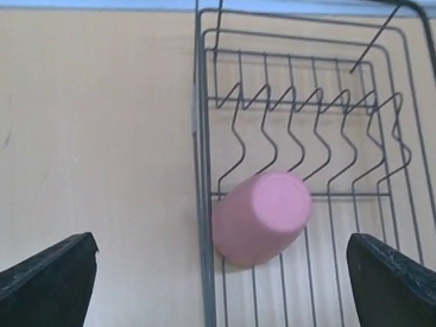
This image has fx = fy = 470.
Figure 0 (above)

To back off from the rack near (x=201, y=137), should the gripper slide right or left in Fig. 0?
right
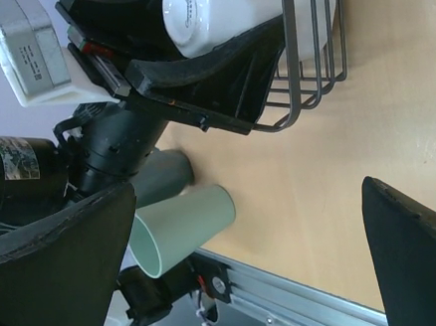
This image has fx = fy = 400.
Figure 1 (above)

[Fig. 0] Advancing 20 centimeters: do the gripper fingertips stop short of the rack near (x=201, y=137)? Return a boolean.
True
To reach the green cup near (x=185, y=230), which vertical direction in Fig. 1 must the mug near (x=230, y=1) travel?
down
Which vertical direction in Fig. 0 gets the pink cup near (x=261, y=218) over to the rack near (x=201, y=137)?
up
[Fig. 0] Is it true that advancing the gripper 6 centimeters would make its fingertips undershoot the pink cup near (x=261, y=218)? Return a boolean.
True
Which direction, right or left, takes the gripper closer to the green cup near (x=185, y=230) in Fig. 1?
left
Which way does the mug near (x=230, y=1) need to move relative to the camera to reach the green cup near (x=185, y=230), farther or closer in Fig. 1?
farther
